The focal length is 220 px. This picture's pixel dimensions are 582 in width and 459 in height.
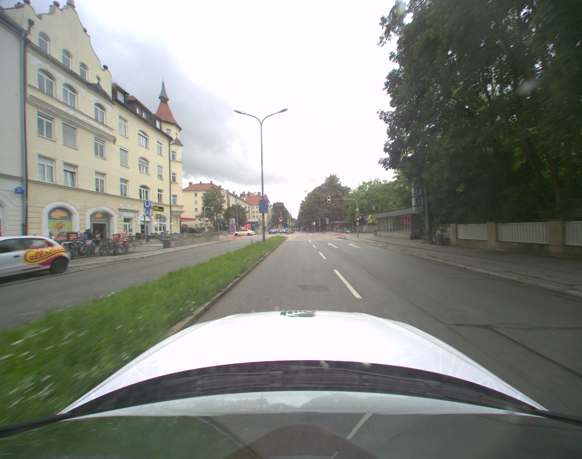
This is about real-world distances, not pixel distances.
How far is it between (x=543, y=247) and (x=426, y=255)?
425 centimetres

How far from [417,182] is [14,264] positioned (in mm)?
18815

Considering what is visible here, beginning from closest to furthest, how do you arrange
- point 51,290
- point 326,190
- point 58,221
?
point 51,290 → point 58,221 → point 326,190

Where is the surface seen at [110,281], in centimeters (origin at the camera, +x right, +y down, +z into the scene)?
(-589, 168, 693)

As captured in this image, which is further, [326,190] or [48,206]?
[326,190]

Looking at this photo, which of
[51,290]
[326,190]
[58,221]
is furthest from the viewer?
[326,190]

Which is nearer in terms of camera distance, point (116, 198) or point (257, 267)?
point (257, 267)

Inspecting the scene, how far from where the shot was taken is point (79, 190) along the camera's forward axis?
774 inches

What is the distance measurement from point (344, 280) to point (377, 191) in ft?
153

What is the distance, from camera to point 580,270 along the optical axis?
21.2ft

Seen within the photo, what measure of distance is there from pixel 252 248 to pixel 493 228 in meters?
13.1

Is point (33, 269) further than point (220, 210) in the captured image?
No

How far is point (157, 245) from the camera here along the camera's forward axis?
22.5 metres

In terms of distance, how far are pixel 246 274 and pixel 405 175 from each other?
1108 centimetres

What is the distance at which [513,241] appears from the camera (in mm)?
10512

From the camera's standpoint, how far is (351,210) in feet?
164

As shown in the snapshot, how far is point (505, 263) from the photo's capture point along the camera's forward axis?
8.20 meters

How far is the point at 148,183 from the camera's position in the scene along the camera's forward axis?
94.9 feet

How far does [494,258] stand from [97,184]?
33.1 metres

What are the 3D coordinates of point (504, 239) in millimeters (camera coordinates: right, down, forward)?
(10657, 544, 11096)

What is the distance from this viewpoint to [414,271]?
24.9 ft

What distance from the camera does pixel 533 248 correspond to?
9.55 m

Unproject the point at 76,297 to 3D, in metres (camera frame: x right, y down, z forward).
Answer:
(-5.23, 1.63, 5.23)
